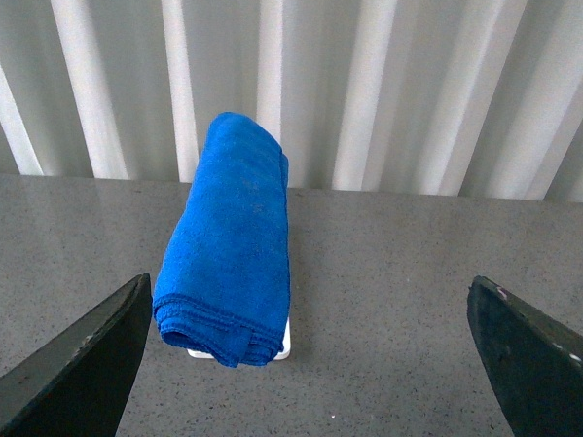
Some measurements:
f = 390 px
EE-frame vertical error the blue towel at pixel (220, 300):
Down 0.124 m
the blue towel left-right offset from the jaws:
Left 0.045 m
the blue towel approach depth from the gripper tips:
0.129 m
